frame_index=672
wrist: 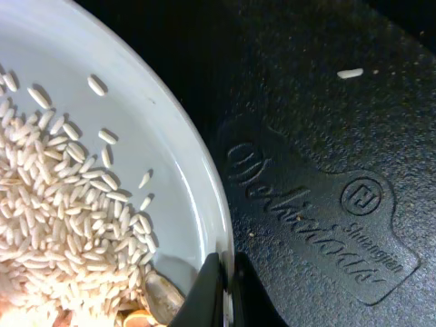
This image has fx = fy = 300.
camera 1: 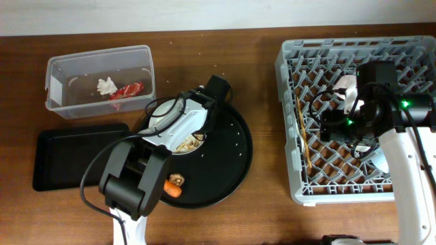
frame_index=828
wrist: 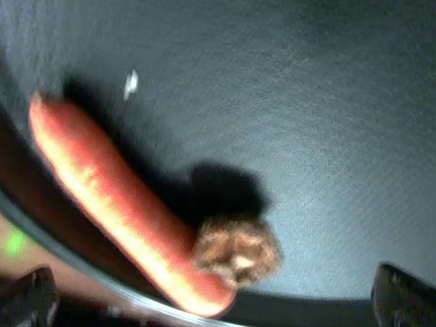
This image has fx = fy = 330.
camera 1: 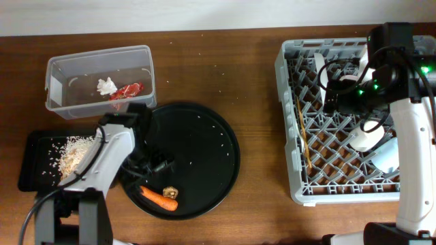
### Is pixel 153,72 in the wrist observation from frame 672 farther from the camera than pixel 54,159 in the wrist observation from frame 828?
No

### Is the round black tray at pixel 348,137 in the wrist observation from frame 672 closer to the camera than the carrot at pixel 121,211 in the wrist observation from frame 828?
Yes

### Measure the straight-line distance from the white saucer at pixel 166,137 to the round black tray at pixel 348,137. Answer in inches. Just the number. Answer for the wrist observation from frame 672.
2.3

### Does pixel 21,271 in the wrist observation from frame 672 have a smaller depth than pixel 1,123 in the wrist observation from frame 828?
Yes

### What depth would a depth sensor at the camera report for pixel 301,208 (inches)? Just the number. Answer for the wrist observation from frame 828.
6.3

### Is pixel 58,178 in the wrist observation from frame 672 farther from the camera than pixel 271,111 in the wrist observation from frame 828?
No

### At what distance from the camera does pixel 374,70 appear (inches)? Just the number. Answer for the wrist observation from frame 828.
4.4

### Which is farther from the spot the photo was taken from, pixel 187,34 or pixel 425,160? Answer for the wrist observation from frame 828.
pixel 425,160

